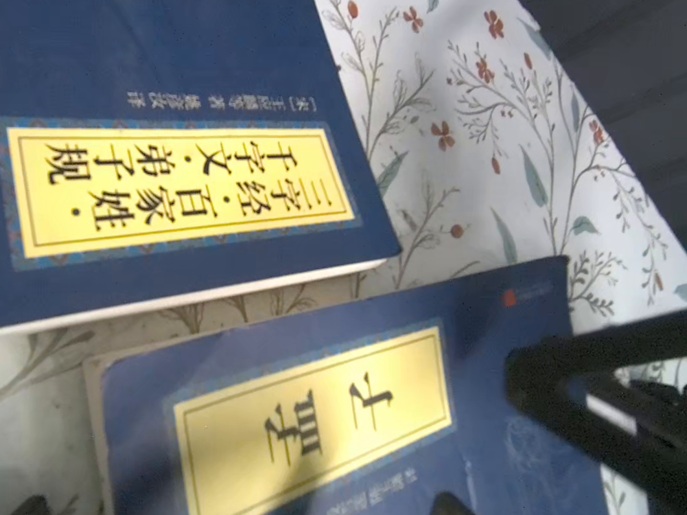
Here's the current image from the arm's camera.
(1) What's the range from the camera to the spot at pixel (557, 229)?
[1] 0.16 metres
[2] 0.26 metres
Solution: 2
(2) Find the depth of the spot at pixel (586, 61).
[1] 0.21 metres
[2] 0.07 metres
[3] 0.12 metres
[4] 0.37 metres
Solution: 4
(3) Which of the spot at pixel (342, 4) or the spot at pixel (210, 241) is the shorter distance from the camera?
[1] the spot at pixel (210, 241)
[2] the spot at pixel (342, 4)
Solution: 1
(4) How far into the scene is the spot at pixel (420, 217), counting from the camera?
[1] 0.08 metres
[2] 0.12 metres
[3] 0.19 metres
[4] 0.05 metres
Solution: 3
(5) From this vantage point, how far off is the spot at pixel (232, 96)?
[1] 0.13 metres
[2] 0.07 metres
[3] 0.41 metres
[4] 0.23 metres
Solution: 1
